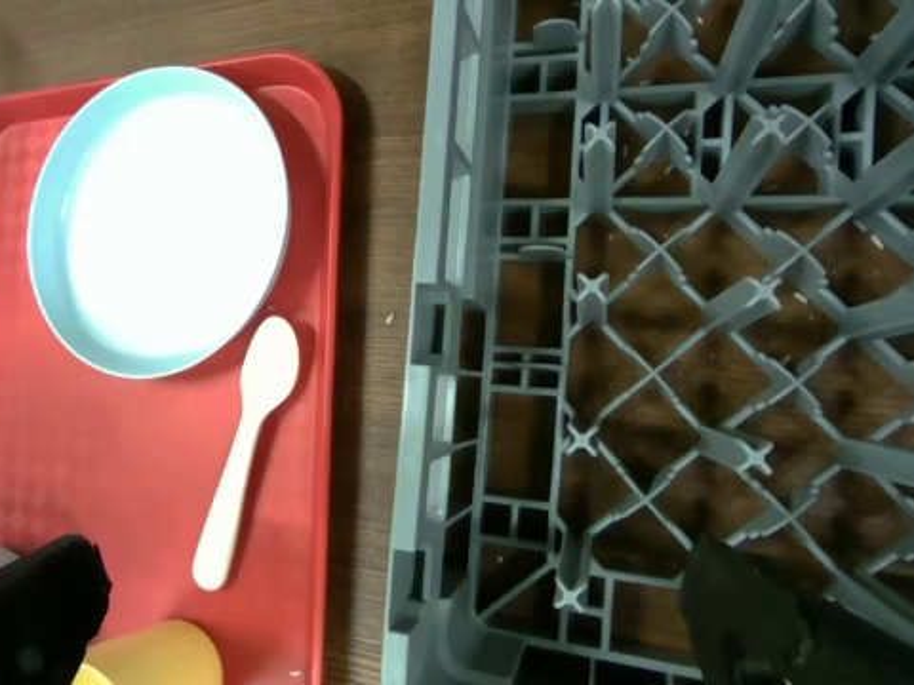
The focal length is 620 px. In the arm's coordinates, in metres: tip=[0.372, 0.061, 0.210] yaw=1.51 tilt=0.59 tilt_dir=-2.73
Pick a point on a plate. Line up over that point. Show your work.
Plate: at (162, 219)
Going straight down, the gripper lands at: (522, 452)
Gap right in the picture ~ -0.217 m
Gap up in the picture ~ 0.135 m
Picture right, in the arm's axes = (cos(yaw), sin(yaw)) = (cos(1.51), sin(1.51)) = (0.061, 0.998)
Picture up, in the arm's axes = (-sin(yaw), cos(yaw)) = (-0.998, 0.061)
Move = gap right * picture right + gap up * picture up = -0.217 * (0.061, 0.998) + 0.135 * (-0.998, 0.061) = (-0.148, -0.208) m
Goal = tip + move = (0.372, 0.061) + (-0.148, -0.208) = (0.224, -0.147) m
Distance to move = sqrt((-0.148)**2 + (-0.208)**2) = 0.255 m
Already lined up (within 0.02 m)? 0.255 >= 0.02, so no
